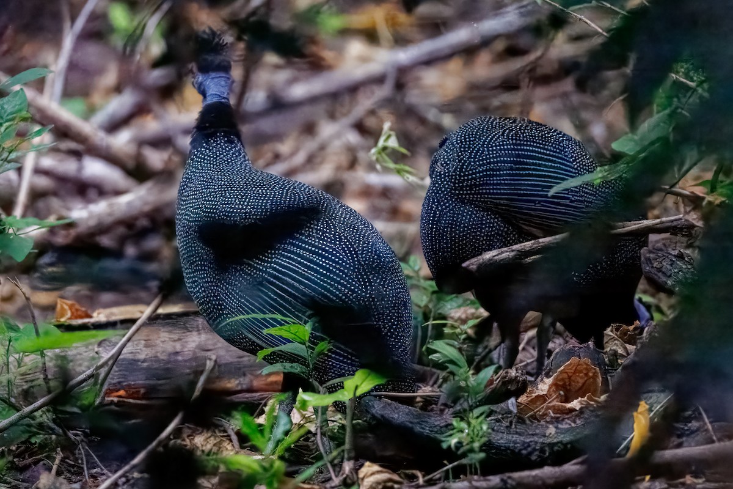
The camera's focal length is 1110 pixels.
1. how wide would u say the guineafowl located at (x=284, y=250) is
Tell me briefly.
193 mm wide.
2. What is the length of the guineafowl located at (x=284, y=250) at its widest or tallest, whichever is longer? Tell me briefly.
Roughly 438 mm at its longest.
